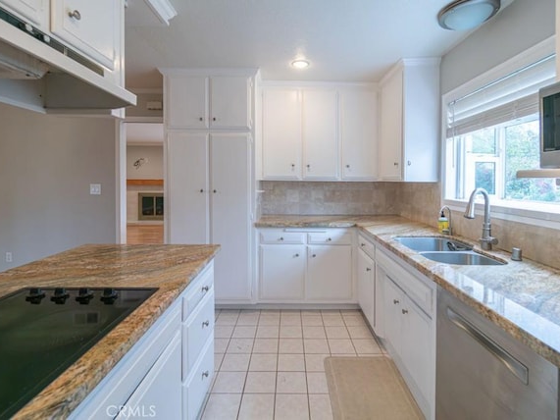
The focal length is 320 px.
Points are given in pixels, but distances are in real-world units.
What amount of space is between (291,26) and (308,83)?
120 cm

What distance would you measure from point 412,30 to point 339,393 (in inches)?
97.6

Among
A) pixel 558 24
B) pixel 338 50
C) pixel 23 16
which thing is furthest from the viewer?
pixel 338 50

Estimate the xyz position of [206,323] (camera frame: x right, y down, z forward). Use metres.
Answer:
(-0.40, 0.62, 1.77)

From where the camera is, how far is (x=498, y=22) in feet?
6.40

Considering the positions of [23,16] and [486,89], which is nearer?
[23,16]

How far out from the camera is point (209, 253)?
180cm

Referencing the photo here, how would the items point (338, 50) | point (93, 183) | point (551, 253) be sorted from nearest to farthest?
point (551, 253), point (338, 50), point (93, 183)

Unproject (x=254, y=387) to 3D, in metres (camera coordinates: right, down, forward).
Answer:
(-0.16, 1.13, 2.05)

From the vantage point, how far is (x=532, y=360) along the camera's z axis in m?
0.90

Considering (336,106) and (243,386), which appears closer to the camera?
(243,386)

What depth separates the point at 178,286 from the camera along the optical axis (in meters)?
1.25

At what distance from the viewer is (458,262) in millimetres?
1981

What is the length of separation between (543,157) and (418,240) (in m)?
1.38

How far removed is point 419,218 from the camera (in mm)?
3160

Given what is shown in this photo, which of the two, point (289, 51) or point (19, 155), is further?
point (19, 155)

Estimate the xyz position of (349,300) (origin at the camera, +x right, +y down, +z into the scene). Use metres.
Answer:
(0.71, 0.92, 3.24)

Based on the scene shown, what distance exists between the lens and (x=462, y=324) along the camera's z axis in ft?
4.17

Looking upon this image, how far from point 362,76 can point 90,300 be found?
3067 millimetres

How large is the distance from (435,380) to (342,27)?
2.21 metres

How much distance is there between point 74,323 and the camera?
3.10 feet

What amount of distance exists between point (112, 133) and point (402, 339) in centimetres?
368

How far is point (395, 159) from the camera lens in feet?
9.71
